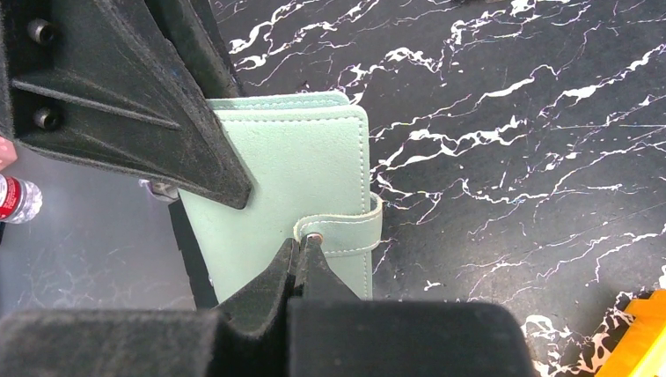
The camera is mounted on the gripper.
Give me the range from the camera to the point at (490, 78).
(a) 419 millimeters
(b) 1343 millimeters
(c) 750 millimeters
(d) 2406 millimeters
(a)
What's the distance to the point at (612, 203) from the camera position?
(a) 85 millimeters
(b) 41 millimeters
(c) 173 millimeters
(d) 355 millimeters
(d)
I'm trying to figure out if the point at (259, 31) or the point at (492, 170) is closer to the camera. Which?
(a) the point at (492, 170)
(b) the point at (259, 31)
(a)
From the camera, how far is the point at (392, 122)?
(a) 929 millimeters
(b) 434 millimeters
(b)
Work out how far the point at (410, 146) is from the camera's viewpoint.
(a) 771 millimeters
(b) 1413 millimeters
(c) 2591 millimeters
(d) 420 millimeters
(d)
Camera-to-point at (573, 114) range?
(a) 386 millimeters
(b) 217 millimeters
(c) 121 millimeters
(a)
